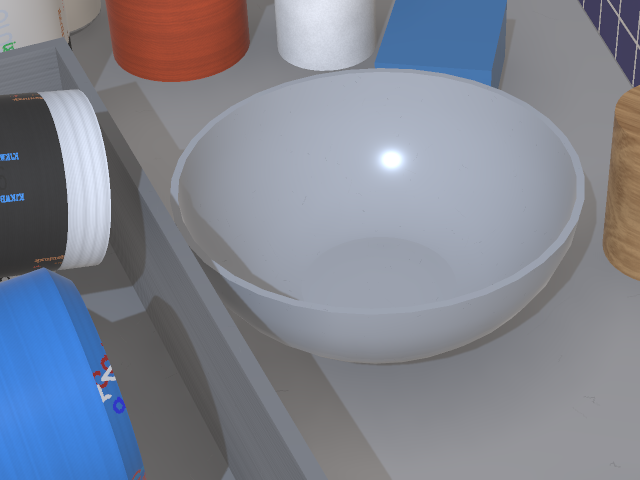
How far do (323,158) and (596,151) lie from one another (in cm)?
12.9

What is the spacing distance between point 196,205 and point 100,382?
184 mm

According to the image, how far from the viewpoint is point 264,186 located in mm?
628

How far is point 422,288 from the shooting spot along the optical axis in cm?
60.2

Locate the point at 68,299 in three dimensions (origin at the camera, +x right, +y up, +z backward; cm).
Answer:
(-7.2, -1.7, -42.8)

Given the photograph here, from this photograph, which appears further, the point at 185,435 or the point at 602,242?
the point at 602,242

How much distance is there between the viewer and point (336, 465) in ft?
1.754

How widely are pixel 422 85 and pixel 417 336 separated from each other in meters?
0.147

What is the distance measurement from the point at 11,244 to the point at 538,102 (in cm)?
30.1

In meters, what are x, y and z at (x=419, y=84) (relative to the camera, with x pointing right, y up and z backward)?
(0.042, 0.065, -0.631)

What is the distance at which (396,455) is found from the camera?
1.762 feet

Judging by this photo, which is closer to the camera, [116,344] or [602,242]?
[116,344]

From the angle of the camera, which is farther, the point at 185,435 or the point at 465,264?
the point at 465,264

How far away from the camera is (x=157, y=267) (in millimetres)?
551

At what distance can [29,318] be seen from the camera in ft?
1.383

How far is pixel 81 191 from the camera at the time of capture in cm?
50.6

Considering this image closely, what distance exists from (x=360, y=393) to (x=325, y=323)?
5.5 cm

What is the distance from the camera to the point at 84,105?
1.700 feet

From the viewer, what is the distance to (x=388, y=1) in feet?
2.599

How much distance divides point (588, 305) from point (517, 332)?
3.3cm

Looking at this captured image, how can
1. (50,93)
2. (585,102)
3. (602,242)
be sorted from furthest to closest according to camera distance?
(585,102)
(602,242)
(50,93)

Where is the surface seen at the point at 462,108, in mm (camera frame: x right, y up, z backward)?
(60, 55, -628)

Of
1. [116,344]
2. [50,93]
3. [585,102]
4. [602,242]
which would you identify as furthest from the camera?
[585,102]
